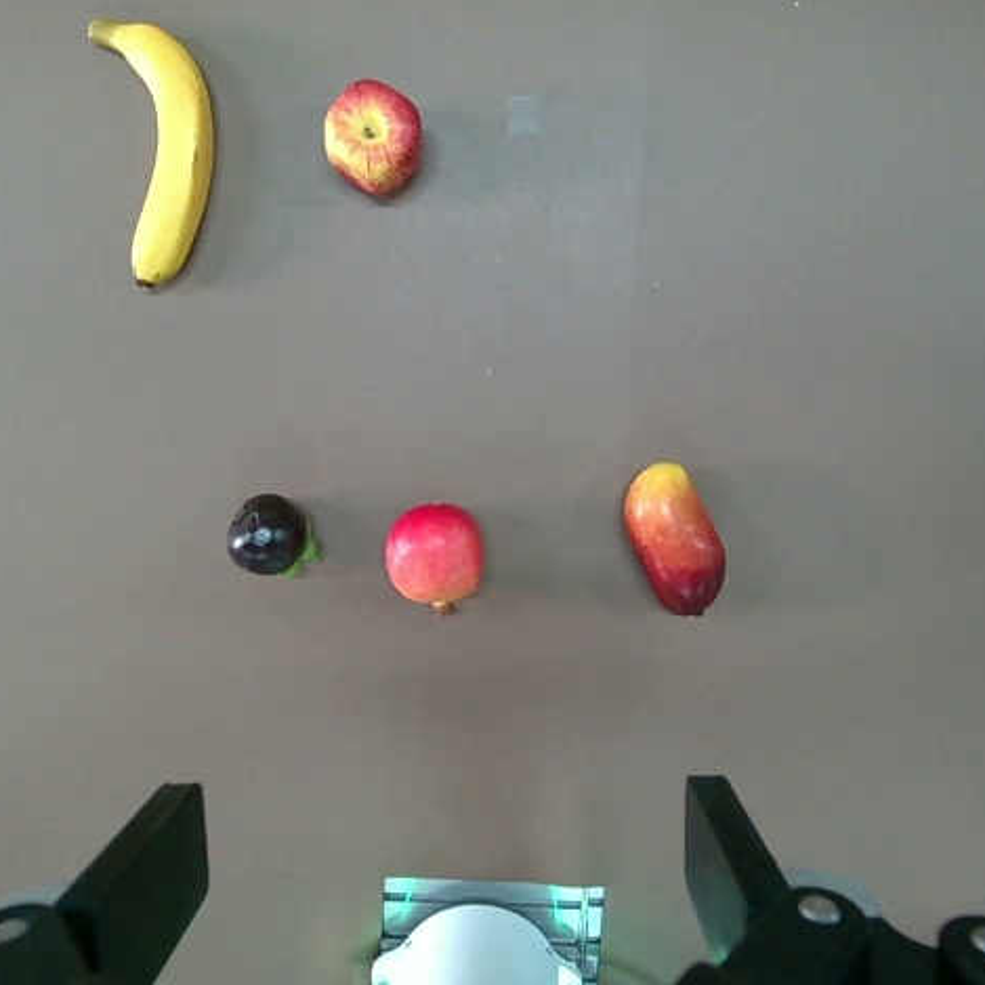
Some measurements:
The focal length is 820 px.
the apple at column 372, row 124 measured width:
7.0 cm
